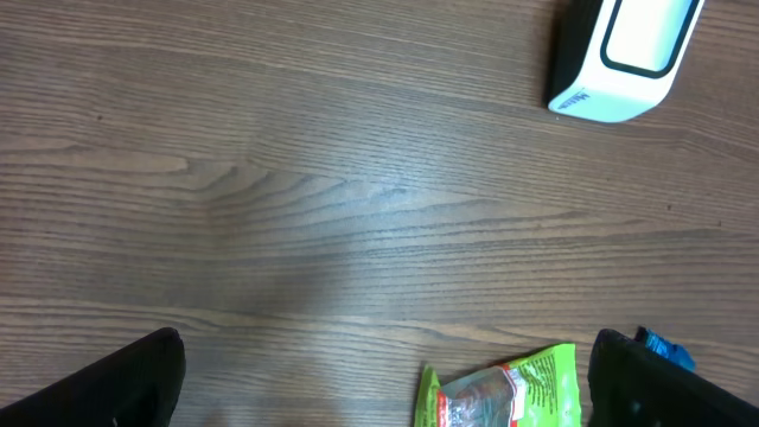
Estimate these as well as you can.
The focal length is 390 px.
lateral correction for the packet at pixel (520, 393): right
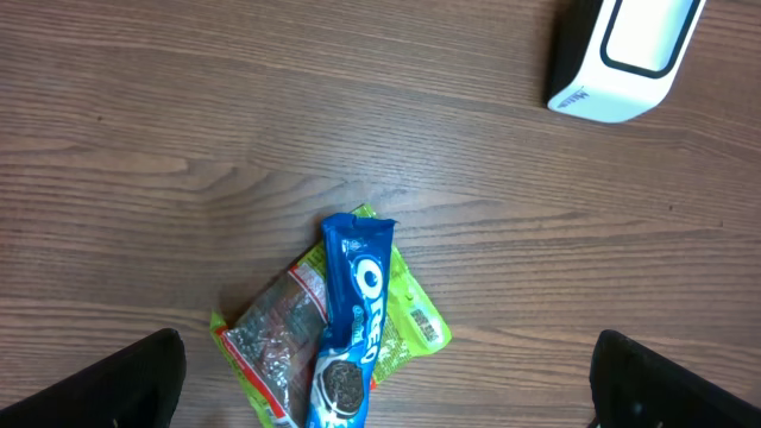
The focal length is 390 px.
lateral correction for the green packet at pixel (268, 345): left
